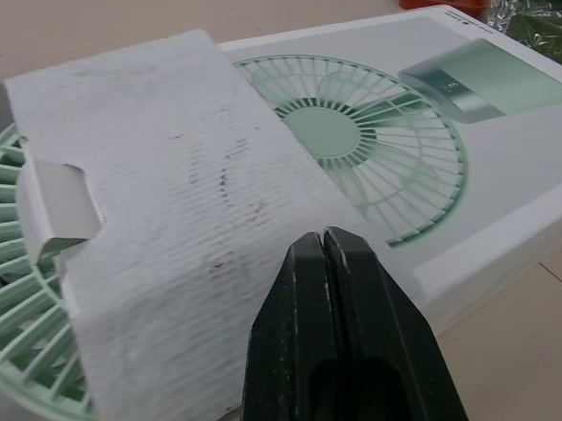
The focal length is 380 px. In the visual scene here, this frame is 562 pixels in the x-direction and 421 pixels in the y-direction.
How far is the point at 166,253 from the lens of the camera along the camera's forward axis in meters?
0.097

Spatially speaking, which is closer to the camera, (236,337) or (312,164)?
(236,337)

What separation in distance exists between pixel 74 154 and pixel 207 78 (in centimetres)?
5.6

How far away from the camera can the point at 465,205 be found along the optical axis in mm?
121

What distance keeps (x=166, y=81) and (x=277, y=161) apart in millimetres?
58

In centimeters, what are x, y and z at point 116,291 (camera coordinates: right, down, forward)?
(-3.9, 1.9, 9.0)

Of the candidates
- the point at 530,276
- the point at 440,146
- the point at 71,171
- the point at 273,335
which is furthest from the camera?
the point at 530,276

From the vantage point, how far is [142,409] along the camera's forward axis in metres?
0.077

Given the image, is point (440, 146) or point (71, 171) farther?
point (440, 146)

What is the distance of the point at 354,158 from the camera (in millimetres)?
133

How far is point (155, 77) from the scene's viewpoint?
0.143 meters

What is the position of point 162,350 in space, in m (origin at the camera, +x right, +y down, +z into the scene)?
(-0.026, 0.031, 0.083)

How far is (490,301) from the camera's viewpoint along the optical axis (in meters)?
0.188

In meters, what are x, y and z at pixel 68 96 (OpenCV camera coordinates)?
(-0.075, -0.040, 0.134)

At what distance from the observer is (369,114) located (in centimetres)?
14.8

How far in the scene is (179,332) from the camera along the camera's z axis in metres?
0.086

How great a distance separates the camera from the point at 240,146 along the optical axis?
12.2 cm

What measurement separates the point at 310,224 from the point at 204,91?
69 mm

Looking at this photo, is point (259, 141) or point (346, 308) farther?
point (259, 141)

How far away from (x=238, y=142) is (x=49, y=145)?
2.28 inches

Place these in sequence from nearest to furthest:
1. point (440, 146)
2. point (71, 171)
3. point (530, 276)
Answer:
point (71, 171), point (440, 146), point (530, 276)

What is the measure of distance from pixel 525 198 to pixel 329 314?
0.322 ft
